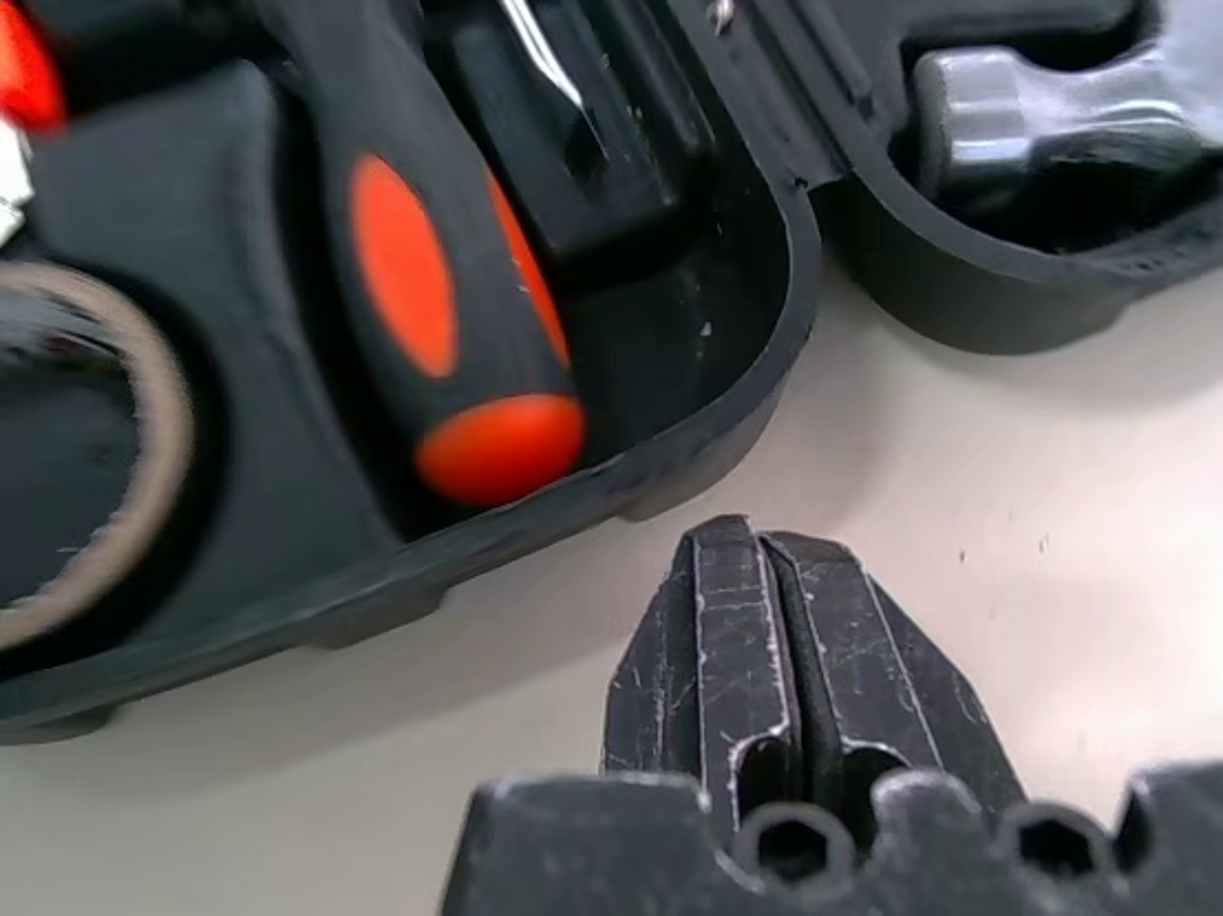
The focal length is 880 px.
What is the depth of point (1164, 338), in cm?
14.1
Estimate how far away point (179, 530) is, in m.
0.104
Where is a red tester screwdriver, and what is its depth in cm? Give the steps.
Position in the image: (458, 329)
Endpoints: (338, 271), (507, 200)
Apparent span = √((507 - 338)² + (271 - 200)²) = 183 px
Real span ≈ 2.4 cm
Distance from the camera = focal length · real span / apparent span = 880 · 2.4 / 183 = 11.5 cm
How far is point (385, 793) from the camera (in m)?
0.118
